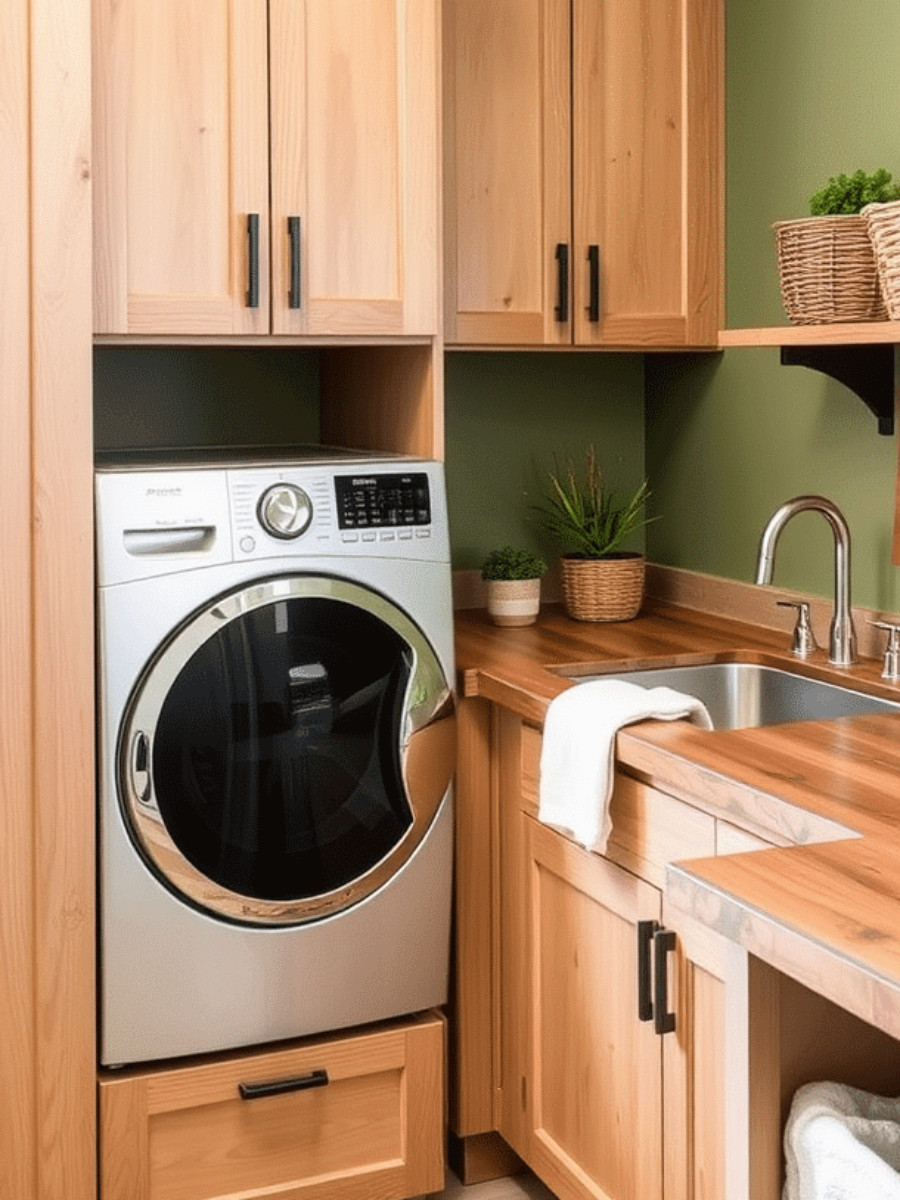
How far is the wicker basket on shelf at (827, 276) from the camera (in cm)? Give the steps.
Edge pixels: (827, 215), (827, 324)
Real span ≈ 17.1 cm
Apparent span = 324 − 215 = 109 px
Focal length ≈ 1760 px
Depth = focal length × real span ÷ apparent span = 1760 × 17.1 ÷ 109 = 276.1 cm
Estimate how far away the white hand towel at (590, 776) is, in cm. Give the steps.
Edge pixels: (663, 686), (542, 822)
Real span ≈ 25.9 cm
Apparent span = √((663 − 542)² + (822 − 686)²) = 182 px
Depth = focal length × real span ÷ apparent span = 1760 × 25.9 ÷ 182 = 250.5 cm
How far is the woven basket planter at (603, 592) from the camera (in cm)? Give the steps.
Edge pixels: (561, 587), (644, 587)
Real span ≈ 16.1 cm
Apparent span = 644 − 561 = 83 px
Depth = focal length × real span ÷ apparent span = 1760 × 16.1 ÷ 83 = 341.4 cm
